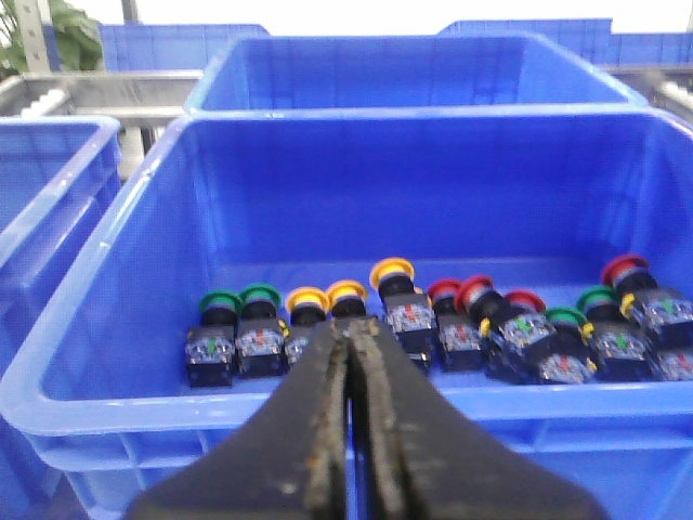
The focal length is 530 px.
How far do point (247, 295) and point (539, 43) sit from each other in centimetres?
51.9

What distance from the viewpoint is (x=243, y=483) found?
0.060 meters

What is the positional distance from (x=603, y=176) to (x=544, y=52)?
0.876 feet

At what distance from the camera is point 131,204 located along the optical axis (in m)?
0.328

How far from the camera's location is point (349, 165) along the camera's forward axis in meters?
0.478

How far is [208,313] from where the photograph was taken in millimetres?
430

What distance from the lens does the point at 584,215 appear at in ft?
1.705

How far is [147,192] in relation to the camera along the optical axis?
0.350 metres

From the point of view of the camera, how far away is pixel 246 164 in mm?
471

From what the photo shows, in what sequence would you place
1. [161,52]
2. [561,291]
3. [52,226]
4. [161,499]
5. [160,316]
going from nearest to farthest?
[161,499], [52,226], [160,316], [561,291], [161,52]

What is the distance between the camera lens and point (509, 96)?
77.4 centimetres

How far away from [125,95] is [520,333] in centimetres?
97.1

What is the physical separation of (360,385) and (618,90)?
52.9 cm

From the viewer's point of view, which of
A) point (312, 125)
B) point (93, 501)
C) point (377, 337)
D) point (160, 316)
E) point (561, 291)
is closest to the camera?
point (377, 337)

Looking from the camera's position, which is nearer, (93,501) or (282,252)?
(93,501)

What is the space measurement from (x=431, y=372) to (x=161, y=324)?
0.209 m

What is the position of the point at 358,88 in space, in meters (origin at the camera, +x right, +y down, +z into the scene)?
(0.016, -0.211, 0.758)

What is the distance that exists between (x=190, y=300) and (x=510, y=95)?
55.9cm

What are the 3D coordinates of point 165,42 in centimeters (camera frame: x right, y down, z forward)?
(-46.4, -49.1, 136.1)

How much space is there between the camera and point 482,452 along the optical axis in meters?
0.069

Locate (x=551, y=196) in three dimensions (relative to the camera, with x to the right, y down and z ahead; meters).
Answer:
(0.194, -0.037, 0.507)

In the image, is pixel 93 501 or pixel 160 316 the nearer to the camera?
pixel 93 501

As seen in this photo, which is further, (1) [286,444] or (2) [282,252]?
(2) [282,252]
